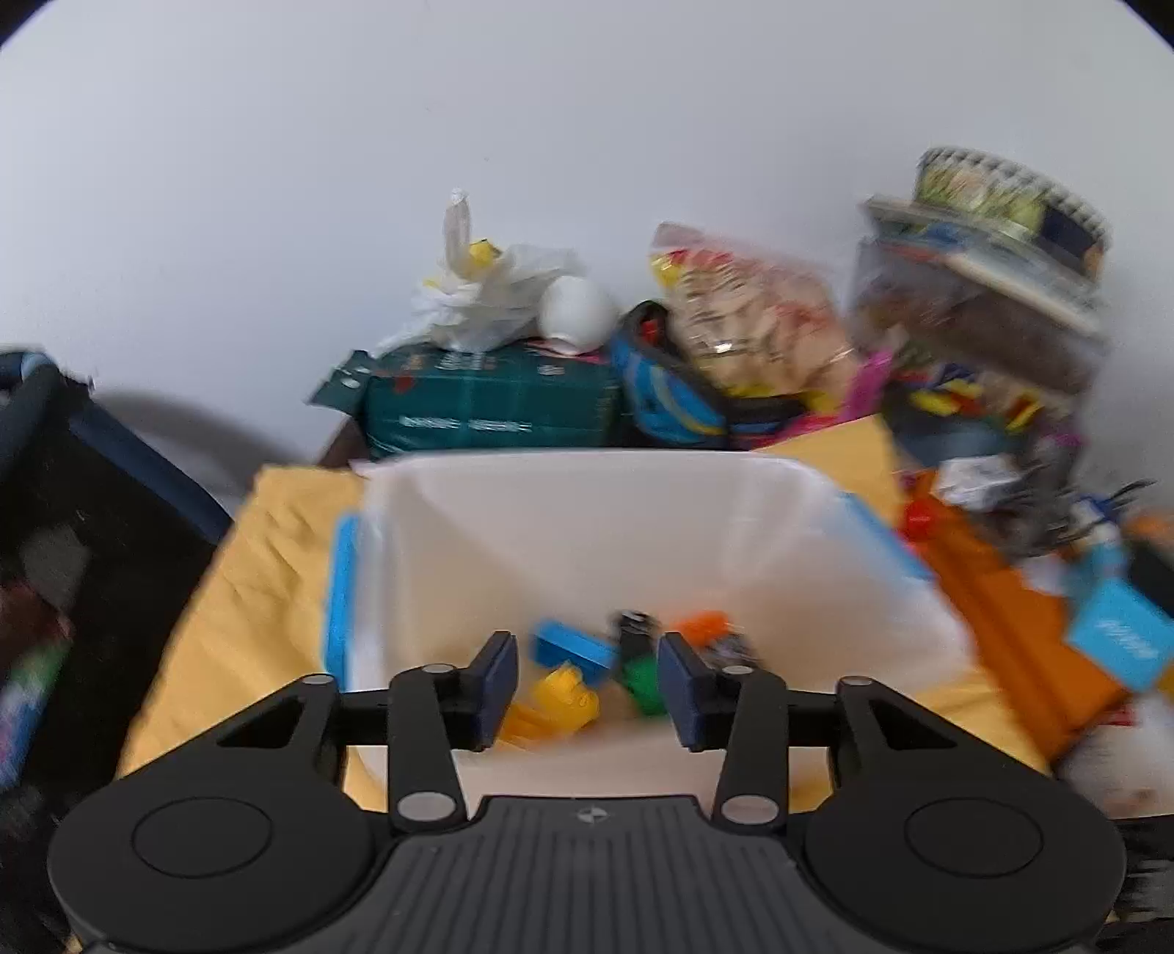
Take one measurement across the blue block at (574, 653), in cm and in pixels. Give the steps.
True span ≈ 5.1 cm
Opposite edges: (534, 636), (612, 670)
Apparent span = √((612 − 534)² + (670 − 636)²) = 85 px
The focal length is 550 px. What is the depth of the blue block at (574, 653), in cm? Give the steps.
Distance from the camera = focal length × true span ÷ apparent span = 550 × 5.1 ÷ 85 = 33.0 cm
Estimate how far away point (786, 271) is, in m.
0.596
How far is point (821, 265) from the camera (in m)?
0.632
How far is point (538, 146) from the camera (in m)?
0.541
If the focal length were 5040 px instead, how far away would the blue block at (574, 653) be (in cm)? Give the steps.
Distance from the camera = focal length × true span ÷ apparent span = 5040 × 5.1 ÷ 85 = 302.4 cm
